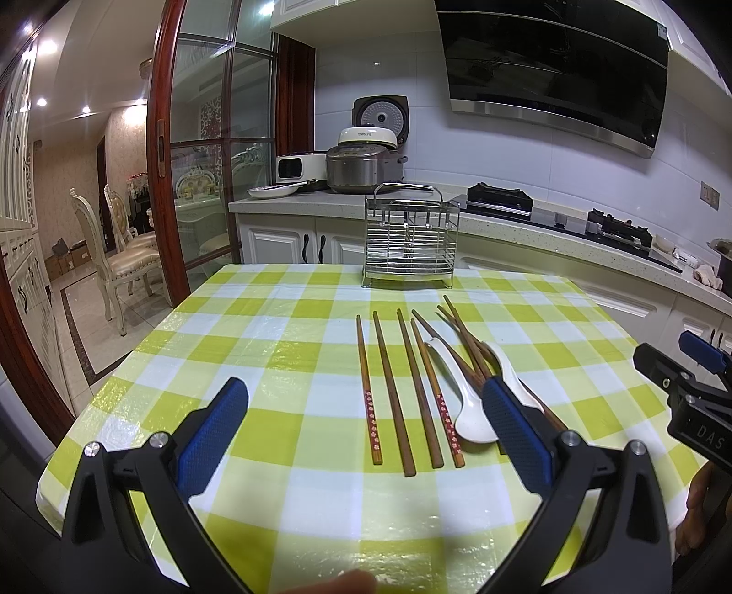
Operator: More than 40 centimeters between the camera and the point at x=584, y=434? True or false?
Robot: False
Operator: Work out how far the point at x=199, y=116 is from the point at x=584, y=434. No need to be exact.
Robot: 139 centimeters
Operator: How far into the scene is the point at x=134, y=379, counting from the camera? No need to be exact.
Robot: 25 centimeters
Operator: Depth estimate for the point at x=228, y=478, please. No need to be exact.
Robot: 17 centimeters
